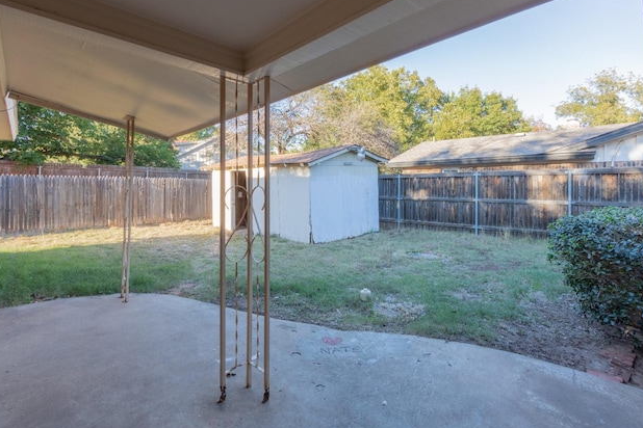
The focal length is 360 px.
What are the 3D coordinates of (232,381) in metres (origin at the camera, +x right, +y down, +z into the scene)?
(-0.57, 1.08, 2.29)

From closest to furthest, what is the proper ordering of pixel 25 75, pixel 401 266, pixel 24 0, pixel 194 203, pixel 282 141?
pixel 24 0 < pixel 25 75 < pixel 401 266 < pixel 194 203 < pixel 282 141

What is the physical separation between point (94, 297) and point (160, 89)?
110 inches

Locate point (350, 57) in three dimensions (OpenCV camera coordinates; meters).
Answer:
(0.14, -0.77, 1.76)

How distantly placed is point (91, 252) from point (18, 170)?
16.4 feet

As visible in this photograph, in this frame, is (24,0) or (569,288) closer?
(24,0)

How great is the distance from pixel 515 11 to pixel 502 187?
8.30 meters

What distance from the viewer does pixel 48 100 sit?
3.41 metres

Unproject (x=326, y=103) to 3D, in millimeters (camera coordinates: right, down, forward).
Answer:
(215, -5152, 16634)

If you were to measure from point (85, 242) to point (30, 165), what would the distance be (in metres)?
3.77

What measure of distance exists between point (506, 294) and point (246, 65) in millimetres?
3936

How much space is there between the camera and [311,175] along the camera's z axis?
26.7 ft

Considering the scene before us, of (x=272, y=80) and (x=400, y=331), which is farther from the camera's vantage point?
(x=400, y=331)

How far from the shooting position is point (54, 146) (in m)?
11.1

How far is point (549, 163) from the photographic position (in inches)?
430

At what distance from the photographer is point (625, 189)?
7.04 m

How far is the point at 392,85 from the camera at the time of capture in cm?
2135

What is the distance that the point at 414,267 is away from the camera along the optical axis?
5.73 m

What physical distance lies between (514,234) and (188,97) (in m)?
8.16

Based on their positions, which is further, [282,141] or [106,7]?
[282,141]

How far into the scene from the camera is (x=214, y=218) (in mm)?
11364

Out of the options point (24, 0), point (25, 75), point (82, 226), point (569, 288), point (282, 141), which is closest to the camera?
point (24, 0)

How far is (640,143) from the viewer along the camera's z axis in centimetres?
1001
